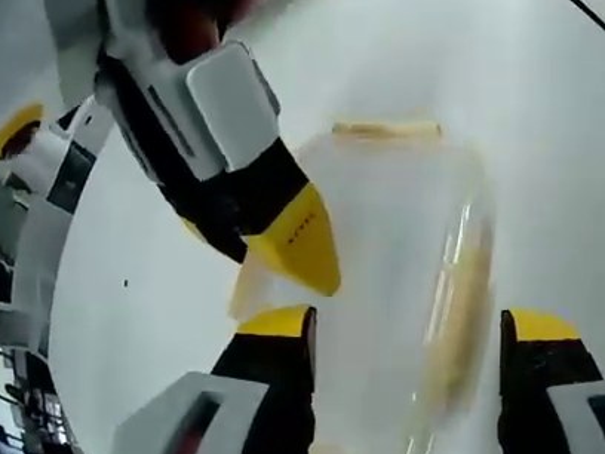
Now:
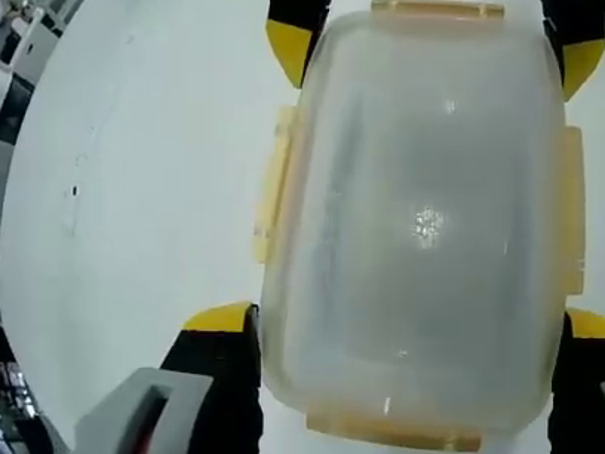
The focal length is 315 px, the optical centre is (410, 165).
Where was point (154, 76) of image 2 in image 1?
hidden
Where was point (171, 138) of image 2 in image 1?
[203, 260]
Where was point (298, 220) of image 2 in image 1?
hidden
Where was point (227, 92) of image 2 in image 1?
hidden
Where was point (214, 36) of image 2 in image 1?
hidden
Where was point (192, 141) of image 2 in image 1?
[219, 267]
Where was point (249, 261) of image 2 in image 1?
hidden
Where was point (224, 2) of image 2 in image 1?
hidden
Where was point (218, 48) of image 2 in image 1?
hidden
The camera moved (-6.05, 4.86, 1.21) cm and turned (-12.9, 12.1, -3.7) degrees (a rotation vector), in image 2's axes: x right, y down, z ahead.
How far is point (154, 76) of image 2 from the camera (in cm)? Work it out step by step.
Match in image 1: hidden, so can't triangulate
Estimated depth ~ 23.1 cm
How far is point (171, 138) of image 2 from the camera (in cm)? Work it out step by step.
Match in image 1: (203, 260)
Lens distortion: too large to triangulate
Estimated depth ~ 20.4 cm
